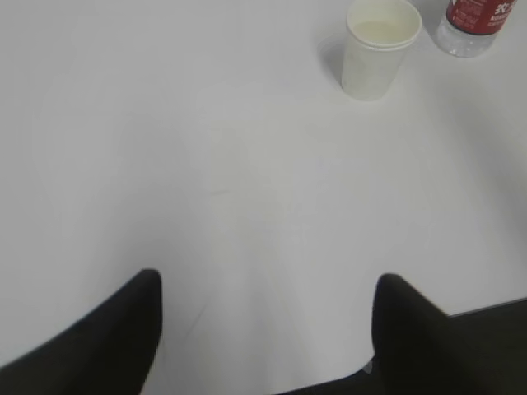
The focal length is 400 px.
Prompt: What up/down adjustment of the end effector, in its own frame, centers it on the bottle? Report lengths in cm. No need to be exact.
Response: 7 cm up in the tool frame.

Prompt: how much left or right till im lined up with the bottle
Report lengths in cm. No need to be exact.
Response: Looks like 21 cm right.

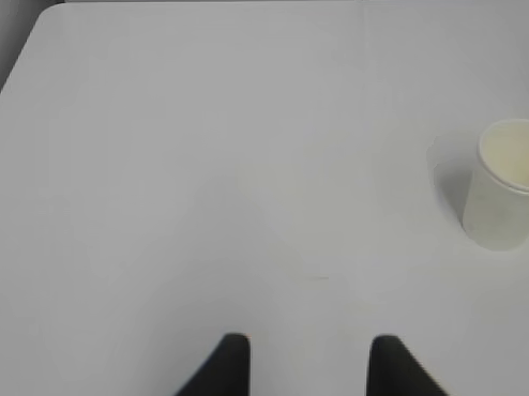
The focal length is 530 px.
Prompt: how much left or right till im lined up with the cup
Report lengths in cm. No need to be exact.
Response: Looks like 17 cm right.

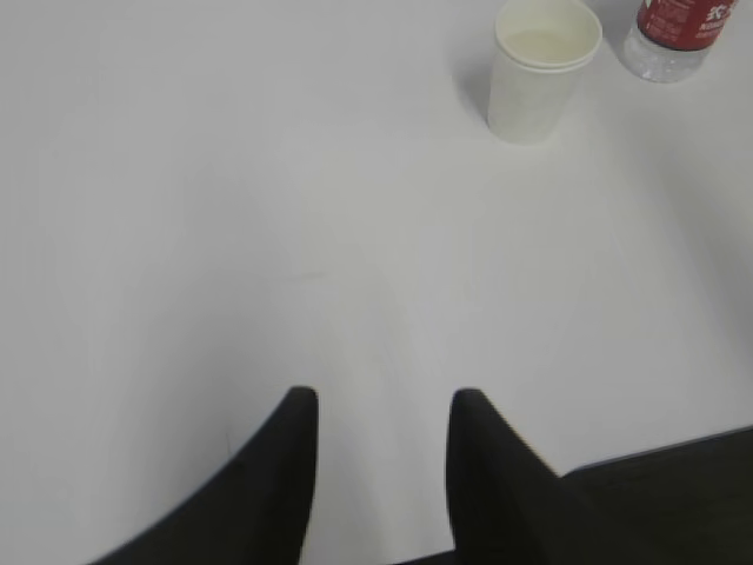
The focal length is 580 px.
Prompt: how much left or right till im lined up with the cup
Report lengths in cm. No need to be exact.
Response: Looks like 11 cm right.

